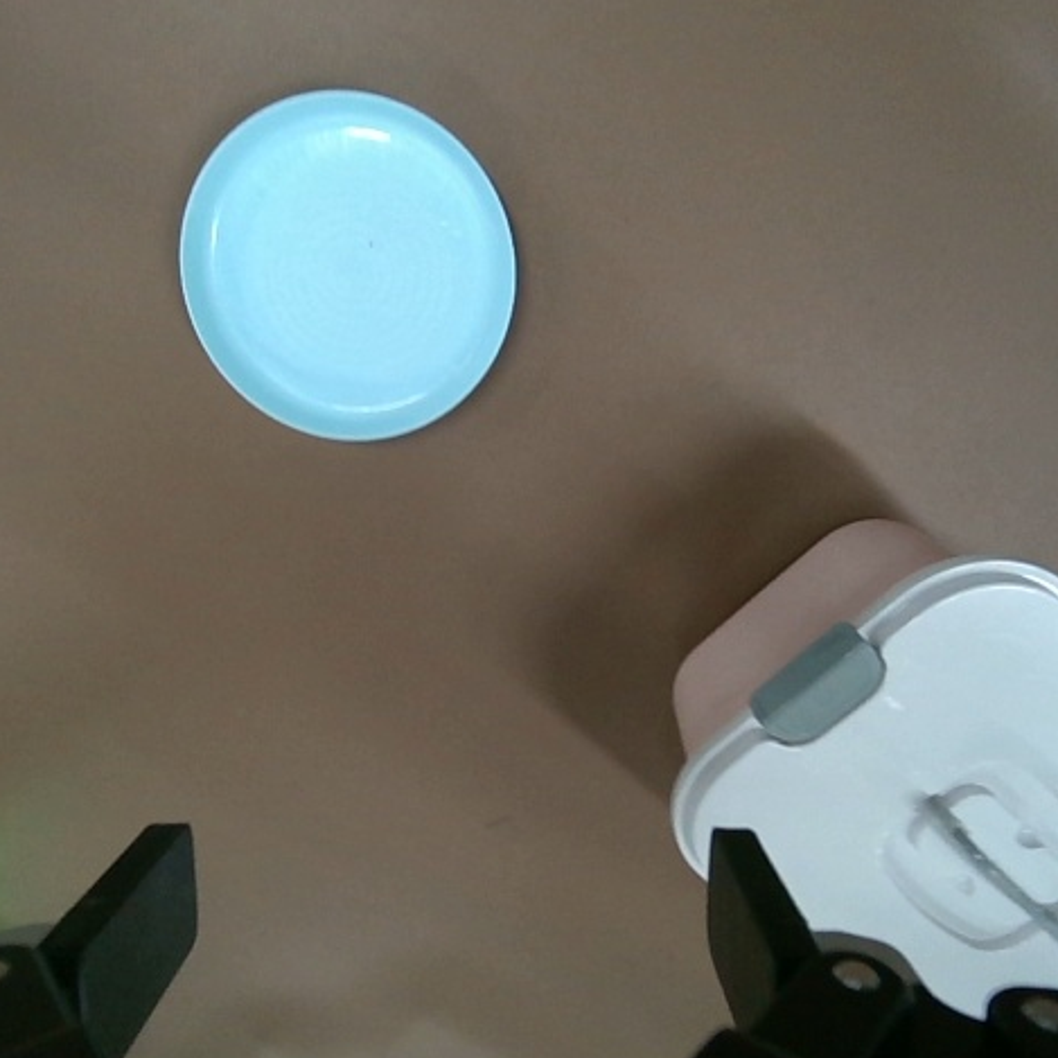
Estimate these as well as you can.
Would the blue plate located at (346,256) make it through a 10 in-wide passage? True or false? True.
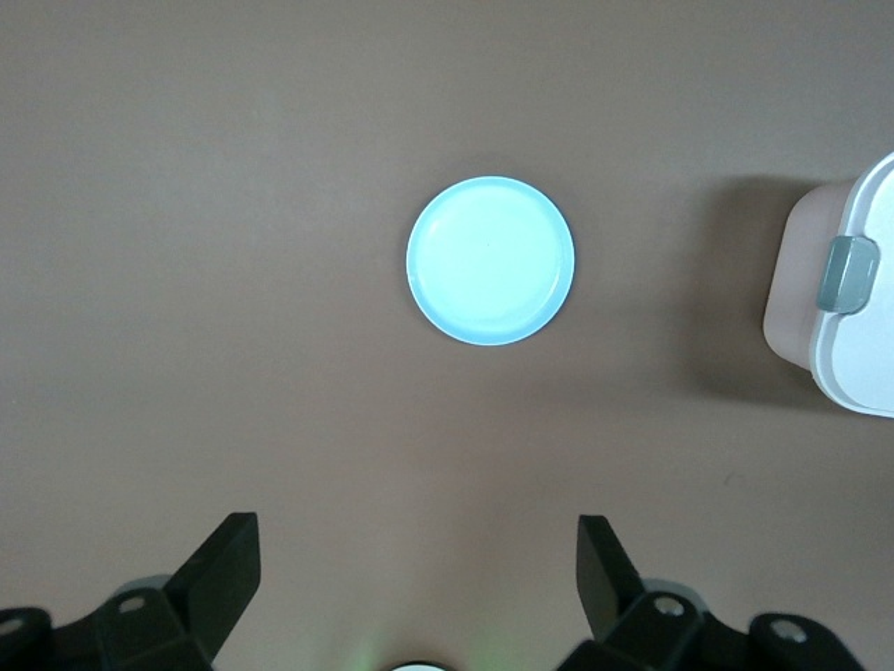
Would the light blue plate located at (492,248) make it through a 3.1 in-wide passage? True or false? False.
